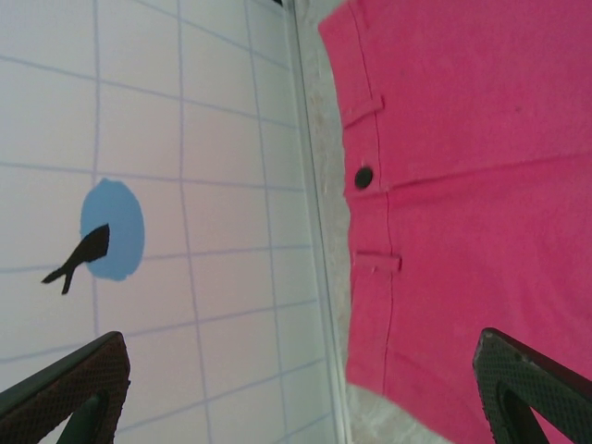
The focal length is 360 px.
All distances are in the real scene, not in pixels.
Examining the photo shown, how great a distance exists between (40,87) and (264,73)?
0.25 m

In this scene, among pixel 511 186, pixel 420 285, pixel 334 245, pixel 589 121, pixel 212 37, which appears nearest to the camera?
pixel 589 121

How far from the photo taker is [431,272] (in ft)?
0.96

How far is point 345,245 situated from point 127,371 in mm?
285

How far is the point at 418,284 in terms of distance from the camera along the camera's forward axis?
301 mm

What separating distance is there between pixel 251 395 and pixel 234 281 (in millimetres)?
115

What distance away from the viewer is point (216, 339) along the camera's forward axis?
34.9 centimetres

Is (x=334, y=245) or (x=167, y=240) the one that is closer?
(x=167, y=240)

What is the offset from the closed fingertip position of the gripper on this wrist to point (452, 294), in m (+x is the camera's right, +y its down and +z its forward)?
(0.121, 0.021, 0.184)

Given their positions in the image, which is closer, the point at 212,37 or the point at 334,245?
the point at 334,245

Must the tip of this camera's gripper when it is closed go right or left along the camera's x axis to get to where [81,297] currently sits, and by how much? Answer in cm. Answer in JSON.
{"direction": "left", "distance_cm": 16.6}

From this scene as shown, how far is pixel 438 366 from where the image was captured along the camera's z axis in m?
0.29

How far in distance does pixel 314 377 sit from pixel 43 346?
0.28 metres

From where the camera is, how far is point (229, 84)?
0.41 m

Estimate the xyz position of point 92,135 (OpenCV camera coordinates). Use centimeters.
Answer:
(-17.0, -7.6, 30.3)

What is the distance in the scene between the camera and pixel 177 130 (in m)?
0.36

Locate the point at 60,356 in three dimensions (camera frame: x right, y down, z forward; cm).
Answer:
(-17.2, 9.6, 26.2)

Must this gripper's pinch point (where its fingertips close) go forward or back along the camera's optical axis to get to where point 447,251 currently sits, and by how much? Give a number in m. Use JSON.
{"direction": "forward", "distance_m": 0.188}

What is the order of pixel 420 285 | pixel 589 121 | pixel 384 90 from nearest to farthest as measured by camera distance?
pixel 589 121
pixel 420 285
pixel 384 90

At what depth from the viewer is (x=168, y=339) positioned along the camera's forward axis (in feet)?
1.04

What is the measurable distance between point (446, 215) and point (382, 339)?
12.3cm

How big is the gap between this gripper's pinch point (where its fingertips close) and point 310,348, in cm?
35.0

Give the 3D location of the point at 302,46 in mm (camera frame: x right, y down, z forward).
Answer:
(9, -205, 413)

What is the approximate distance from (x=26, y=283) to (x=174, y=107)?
0.20m

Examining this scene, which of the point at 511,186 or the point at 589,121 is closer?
the point at 589,121

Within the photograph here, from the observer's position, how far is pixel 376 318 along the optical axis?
32.9cm

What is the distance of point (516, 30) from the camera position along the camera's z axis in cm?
25.2
